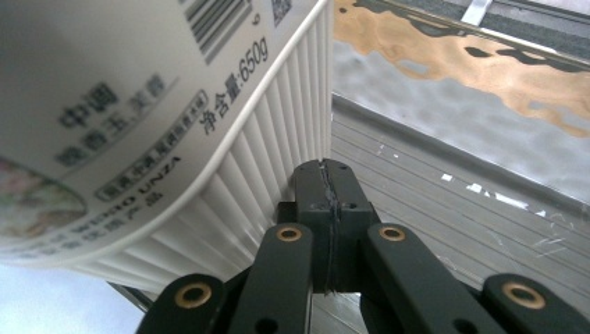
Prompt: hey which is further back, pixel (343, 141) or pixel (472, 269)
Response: pixel (343, 141)

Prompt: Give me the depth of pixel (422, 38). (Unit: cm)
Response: 14.0

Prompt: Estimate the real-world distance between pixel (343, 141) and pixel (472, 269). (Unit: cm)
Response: 9.8

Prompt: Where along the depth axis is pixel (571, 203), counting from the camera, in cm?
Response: 16.3

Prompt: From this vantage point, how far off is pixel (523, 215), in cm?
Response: 16.2

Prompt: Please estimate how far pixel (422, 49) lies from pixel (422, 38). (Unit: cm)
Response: 0.6

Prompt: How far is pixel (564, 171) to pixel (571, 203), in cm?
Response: 2.1

